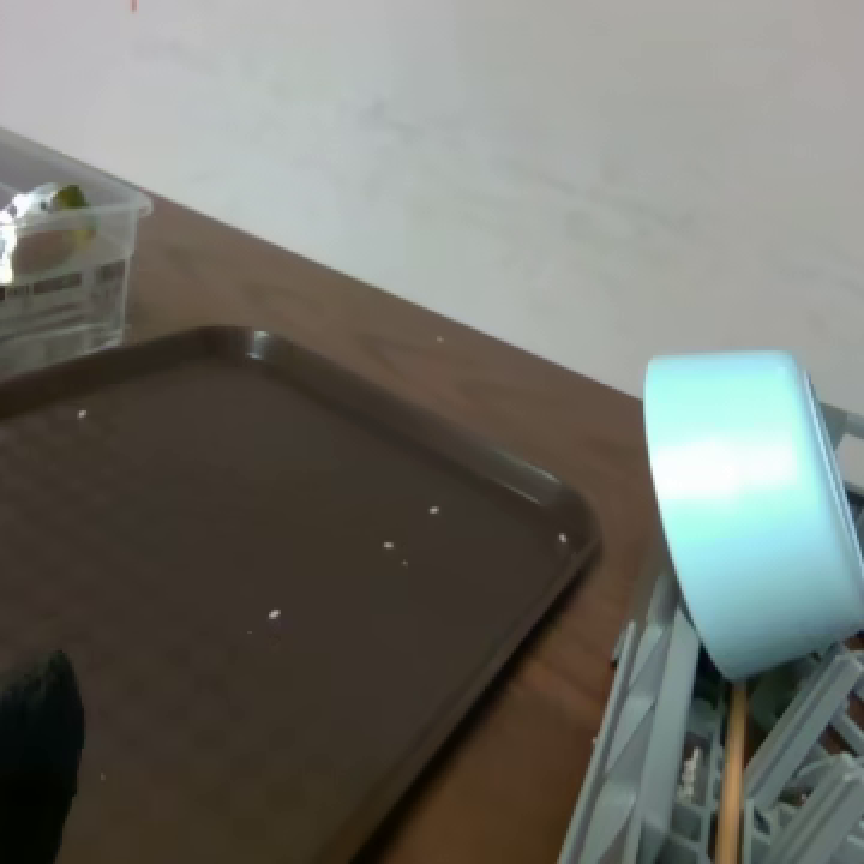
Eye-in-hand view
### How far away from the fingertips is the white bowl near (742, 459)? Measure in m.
about 0.162 metres

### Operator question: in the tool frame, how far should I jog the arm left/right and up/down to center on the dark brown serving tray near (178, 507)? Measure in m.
left 0.147 metres and down 0.121 metres

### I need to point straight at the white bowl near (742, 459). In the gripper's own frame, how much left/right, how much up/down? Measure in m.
right 0.079 metres and down 0.035 metres

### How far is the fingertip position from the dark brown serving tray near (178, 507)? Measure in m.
about 0.317 metres

